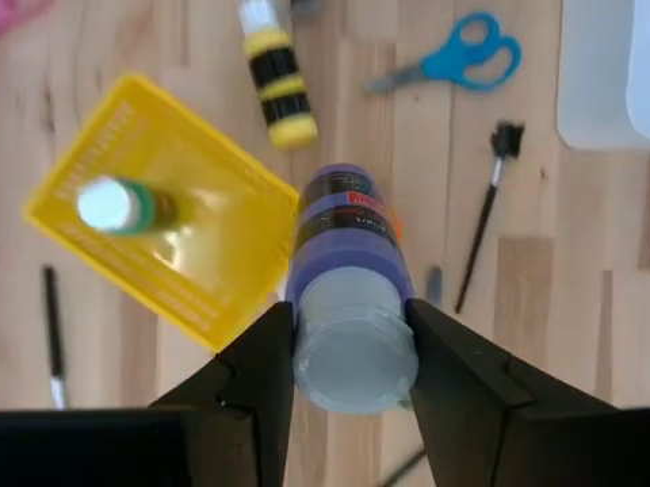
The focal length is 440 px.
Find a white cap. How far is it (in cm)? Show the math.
Position in the image: (107, 203)
Opposite edges: (100, 230), (117, 180)
Size in the image = sqrt((117 - 100)^2 + (230 - 180)^2) = 53 px
Real size: about 2.7 cm
Depth = focal length * real size / size in the image = 440 * 2.7 / 53 = 22.4 cm
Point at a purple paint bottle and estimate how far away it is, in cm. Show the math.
Position in the image: (347, 286)
Opposite edges: (286, 292), (410, 285)
Size in the image = sqrt((410 - 286)^2 + (292 - 285)^2) = 124 px
Real size: about 3.0 cm
Depth = focal length * real size / size in the image = 440 * 3.0 / 124 = 10.6 cm
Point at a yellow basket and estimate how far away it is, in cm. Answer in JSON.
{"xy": [199, 269], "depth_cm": 32.9}
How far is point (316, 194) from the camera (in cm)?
14.5
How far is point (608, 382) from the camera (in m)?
0.36
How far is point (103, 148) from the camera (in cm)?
28.7
